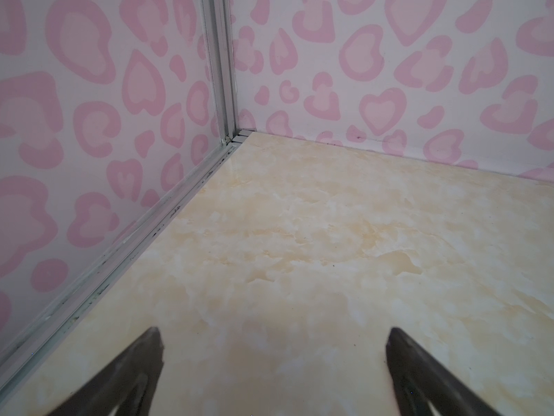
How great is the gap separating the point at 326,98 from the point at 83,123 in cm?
36.3

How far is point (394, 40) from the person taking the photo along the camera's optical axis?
0.347 m

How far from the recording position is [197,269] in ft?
0.781

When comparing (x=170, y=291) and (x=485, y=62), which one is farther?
(x=485, y=62)

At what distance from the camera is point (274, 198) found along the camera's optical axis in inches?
12.60

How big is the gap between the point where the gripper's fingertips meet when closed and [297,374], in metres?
0.106

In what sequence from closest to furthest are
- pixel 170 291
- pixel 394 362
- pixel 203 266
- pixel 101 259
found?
pixel 394 362, pixel 170 291, pixel 203 266, pixel 101 259

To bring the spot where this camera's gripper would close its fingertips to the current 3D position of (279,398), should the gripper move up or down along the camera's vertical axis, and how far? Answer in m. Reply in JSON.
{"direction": "down", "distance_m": 0.076}

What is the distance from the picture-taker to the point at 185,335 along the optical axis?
19.4 cm

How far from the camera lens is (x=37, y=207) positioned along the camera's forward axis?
22.7cm

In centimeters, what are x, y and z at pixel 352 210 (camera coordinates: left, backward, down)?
(-9.8, -30.6, 0.3)

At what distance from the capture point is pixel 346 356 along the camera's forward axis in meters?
0.185

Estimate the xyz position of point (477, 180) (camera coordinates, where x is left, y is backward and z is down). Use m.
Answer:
(-0.303, -0.356, -0.038)

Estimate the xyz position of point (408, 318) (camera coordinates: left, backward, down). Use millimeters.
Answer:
(-115, -207, 91)

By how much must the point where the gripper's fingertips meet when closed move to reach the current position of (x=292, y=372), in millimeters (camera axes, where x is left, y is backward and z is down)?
(-13, -81, 66)

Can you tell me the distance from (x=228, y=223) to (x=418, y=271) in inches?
8.44

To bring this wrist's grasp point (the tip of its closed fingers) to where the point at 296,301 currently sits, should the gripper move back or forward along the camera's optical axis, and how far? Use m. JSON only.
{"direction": "forward", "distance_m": 0.121}

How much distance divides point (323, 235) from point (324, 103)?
0.265 meters

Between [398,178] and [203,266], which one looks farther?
[398,178]

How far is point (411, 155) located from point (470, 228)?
0.180 m

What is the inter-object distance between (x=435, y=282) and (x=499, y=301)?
54mm

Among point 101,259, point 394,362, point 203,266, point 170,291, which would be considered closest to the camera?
point 394,362

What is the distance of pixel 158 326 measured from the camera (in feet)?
0.648

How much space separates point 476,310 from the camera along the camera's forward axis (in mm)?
213

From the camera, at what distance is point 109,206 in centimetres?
29.8

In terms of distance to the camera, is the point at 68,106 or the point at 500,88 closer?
the point at 68,106

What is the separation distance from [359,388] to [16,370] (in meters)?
0.303
